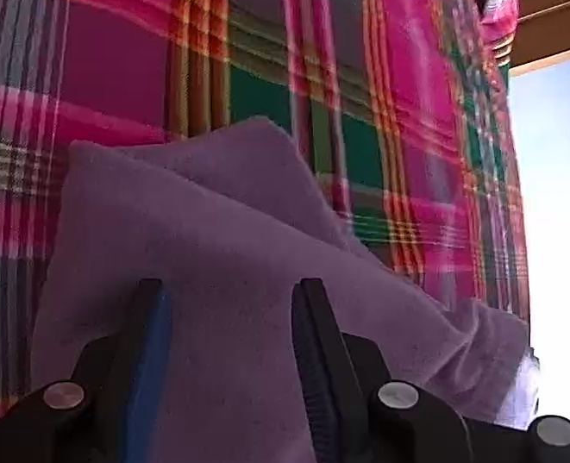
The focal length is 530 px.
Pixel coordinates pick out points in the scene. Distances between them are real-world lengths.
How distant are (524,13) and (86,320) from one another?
148.9 centimetres

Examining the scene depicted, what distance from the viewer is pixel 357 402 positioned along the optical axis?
0.272 feet

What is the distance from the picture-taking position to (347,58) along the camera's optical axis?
0.267 meters

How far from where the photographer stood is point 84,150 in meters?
0.117

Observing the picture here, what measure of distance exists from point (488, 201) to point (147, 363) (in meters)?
0.389

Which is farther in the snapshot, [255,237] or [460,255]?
[460,255]

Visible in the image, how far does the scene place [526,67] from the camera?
1.251 meters

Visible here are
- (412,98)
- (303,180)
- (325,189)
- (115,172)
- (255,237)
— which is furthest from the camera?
(412,98)

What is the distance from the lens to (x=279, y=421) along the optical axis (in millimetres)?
138

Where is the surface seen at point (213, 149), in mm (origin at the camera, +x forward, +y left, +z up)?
(158, 22, 25)

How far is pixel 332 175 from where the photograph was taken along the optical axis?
23.7cm

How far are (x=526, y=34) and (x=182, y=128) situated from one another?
137.4 centimetres

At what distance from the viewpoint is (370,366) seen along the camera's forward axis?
0.311 ft

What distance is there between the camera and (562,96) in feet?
4.706

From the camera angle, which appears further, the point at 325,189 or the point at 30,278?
the point at 325,189

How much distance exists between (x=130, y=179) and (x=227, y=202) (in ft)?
0.089

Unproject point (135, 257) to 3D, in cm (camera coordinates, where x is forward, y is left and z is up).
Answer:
(11.9, 3.4, -0.6)

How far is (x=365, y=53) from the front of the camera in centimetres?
28.5

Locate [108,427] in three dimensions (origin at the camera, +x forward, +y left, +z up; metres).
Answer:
(0.076, 0.027, -0.031)

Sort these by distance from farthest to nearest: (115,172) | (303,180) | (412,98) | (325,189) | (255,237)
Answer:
(412,98), (325,189), (303,180), (255,237), (115,172)

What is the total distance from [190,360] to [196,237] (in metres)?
0.031

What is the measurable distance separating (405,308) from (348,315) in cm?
2.6

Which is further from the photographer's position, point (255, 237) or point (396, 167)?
point (396, 167)
